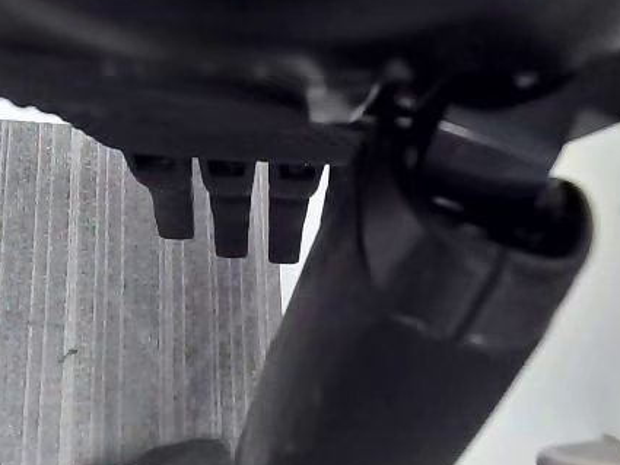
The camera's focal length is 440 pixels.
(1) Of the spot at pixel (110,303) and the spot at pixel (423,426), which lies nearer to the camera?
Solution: spot at pixel (423,426)
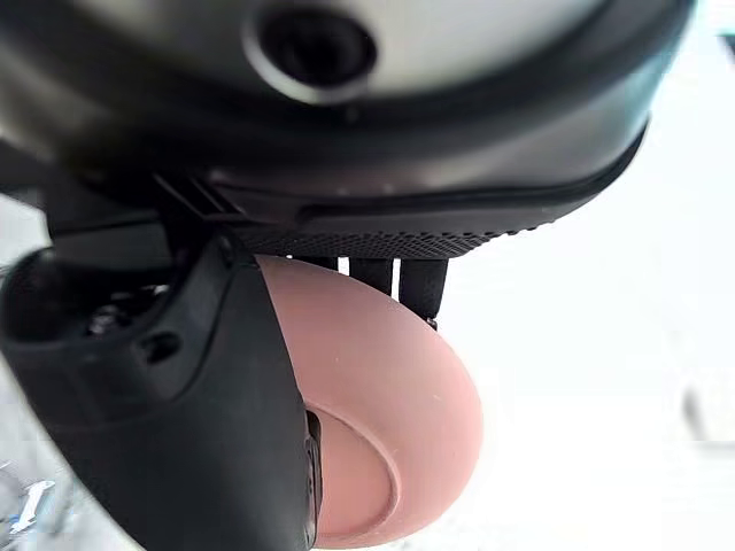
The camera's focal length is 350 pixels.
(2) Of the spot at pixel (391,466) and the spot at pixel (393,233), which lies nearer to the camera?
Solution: spot at pixel (393,233)
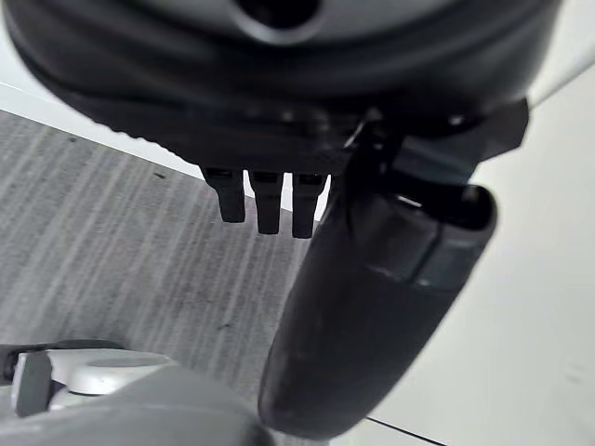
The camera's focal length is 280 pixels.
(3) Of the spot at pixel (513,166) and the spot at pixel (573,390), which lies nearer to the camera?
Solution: spot at pixel (573,390)
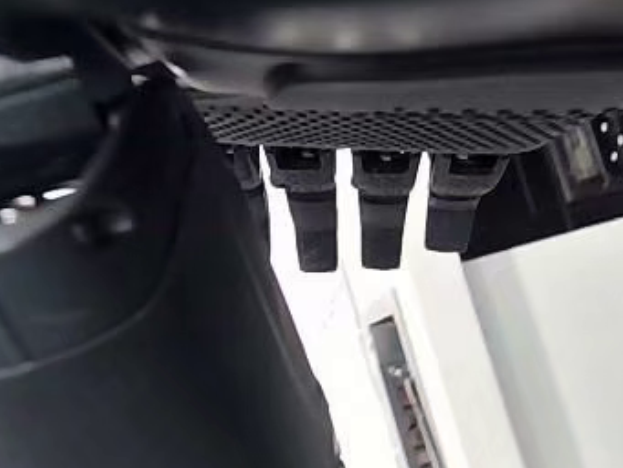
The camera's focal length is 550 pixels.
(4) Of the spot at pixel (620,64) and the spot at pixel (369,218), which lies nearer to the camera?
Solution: spot at pixel (620,64)
